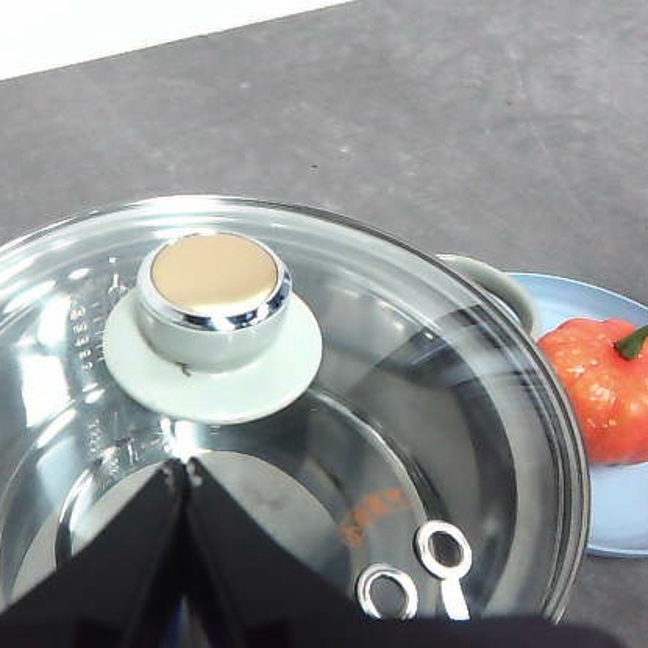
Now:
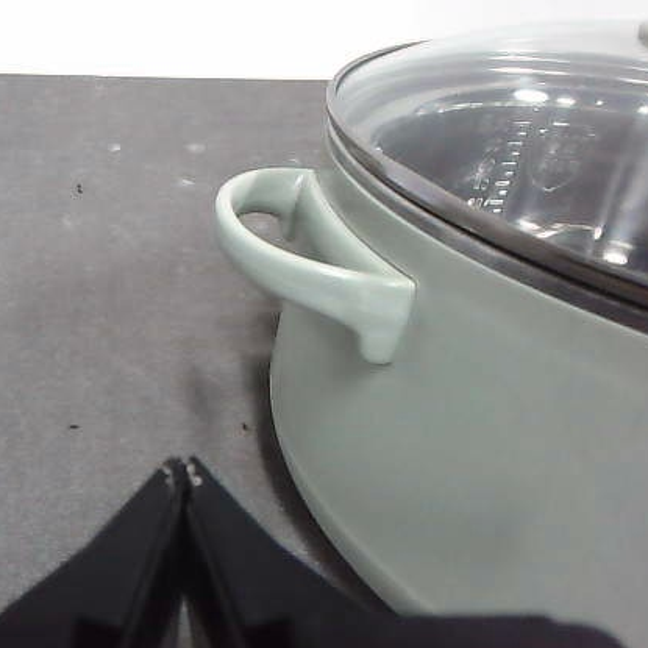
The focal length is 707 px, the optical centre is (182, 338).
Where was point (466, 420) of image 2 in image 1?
out of view
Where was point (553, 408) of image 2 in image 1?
out of view
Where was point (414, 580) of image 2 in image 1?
out of view
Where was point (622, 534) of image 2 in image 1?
out of view
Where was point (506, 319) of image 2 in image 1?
out of view
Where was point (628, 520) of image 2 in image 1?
out of view
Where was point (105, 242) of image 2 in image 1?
out of view
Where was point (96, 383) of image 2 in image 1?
out of view
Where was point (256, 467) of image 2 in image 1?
out of view
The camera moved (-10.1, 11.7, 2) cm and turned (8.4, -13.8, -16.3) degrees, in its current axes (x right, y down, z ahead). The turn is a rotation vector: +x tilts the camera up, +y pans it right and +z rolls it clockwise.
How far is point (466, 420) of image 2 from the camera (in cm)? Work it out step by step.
Same point in image 1: out of view, so can't triangulate
Depth ≈ 17.4 cm
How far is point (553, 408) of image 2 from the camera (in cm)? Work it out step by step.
Same point in image 1: out of view, so can't triangulate
Depth ≈ 15.5 cm
